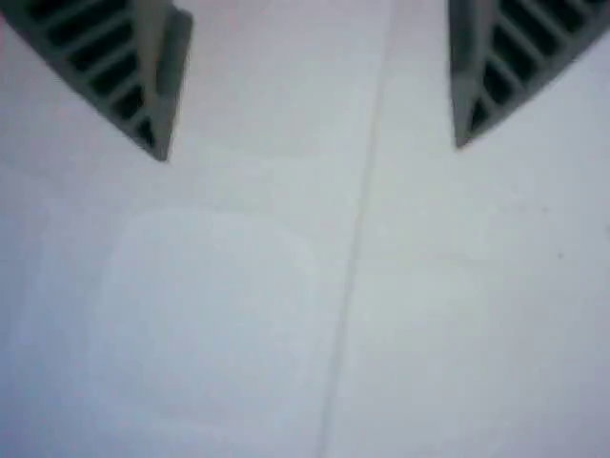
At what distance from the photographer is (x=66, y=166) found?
0.756ft

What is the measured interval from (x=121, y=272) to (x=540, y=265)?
0.778ft

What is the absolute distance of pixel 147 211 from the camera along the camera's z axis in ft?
0.780

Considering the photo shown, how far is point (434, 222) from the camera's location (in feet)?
0.786

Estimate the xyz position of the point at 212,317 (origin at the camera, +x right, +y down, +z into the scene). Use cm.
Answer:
(-4.9, 5.5, 25.6)

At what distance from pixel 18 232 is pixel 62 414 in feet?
0.397

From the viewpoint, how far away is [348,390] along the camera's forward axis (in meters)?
0.269

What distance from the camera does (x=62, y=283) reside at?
0.819 ft

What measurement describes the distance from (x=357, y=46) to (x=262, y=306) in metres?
0.150

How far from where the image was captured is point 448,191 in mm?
235

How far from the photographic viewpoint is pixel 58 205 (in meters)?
0.236

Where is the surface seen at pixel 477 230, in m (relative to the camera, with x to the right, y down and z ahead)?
(0.101, 0.004, 0.241)

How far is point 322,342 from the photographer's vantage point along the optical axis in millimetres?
260

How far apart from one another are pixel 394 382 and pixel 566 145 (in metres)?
0.164

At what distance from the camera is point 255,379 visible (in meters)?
0.267

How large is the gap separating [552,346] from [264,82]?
22.4 centimetres

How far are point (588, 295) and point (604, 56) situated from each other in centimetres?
12.9

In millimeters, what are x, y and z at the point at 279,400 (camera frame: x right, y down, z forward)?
(-9, 110, 271)
